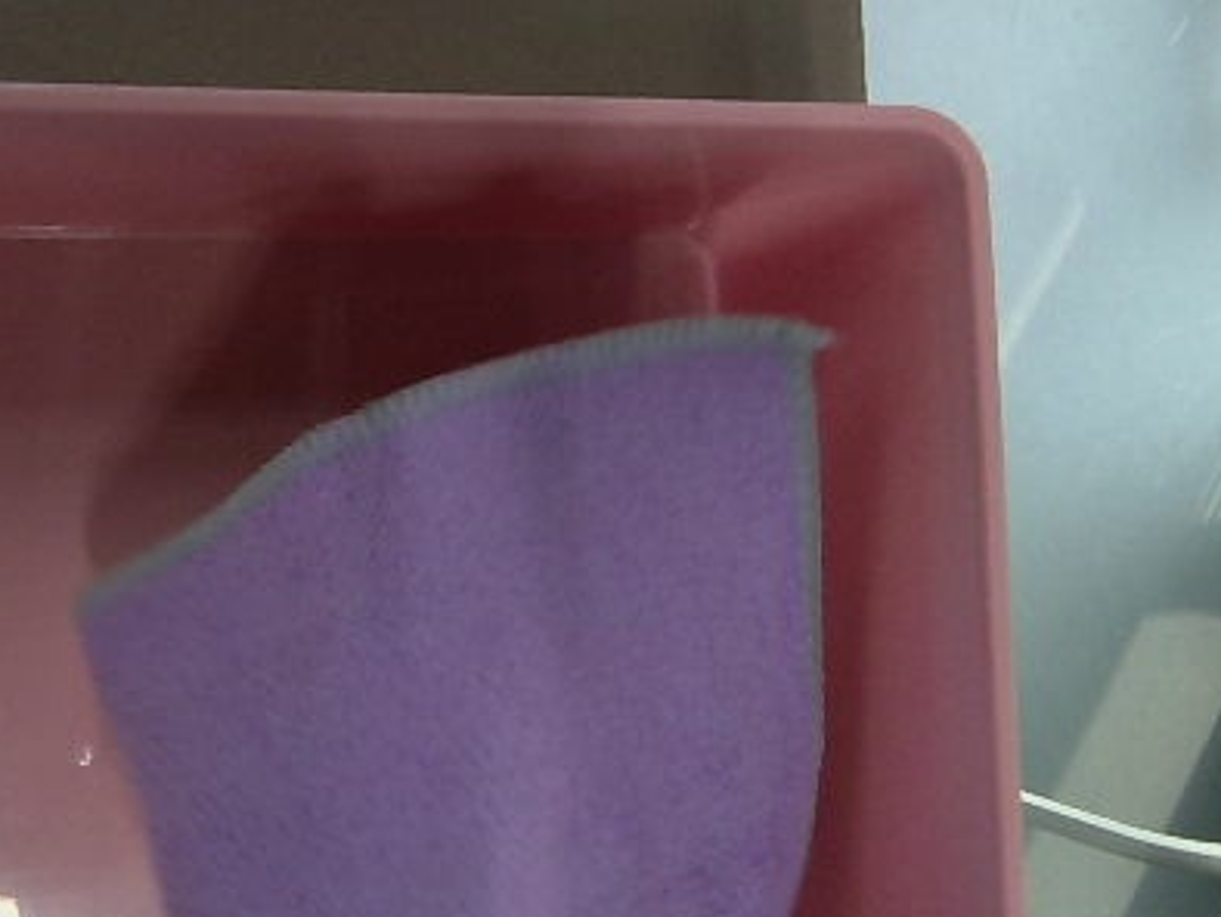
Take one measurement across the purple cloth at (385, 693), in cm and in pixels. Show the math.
Real size ~ 14.9 cm
Opposite edges: (104, 696), (820, 689)
Size in the image = sqrt((820 - 104)**2 + (696 - 689)**2) = 716 px
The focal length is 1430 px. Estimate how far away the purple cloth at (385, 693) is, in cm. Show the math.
Distance = focal length * real size / size in the image = 1430 * 14.9 / 716 = 29.8 cm
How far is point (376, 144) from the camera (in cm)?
25.4
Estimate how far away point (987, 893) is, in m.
0.26
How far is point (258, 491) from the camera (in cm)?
28.8
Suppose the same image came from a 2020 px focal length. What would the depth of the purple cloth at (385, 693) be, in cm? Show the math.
Distance = focal length * real size / size in the image = 2020 * 14.9 / 716 = 42.0 cm
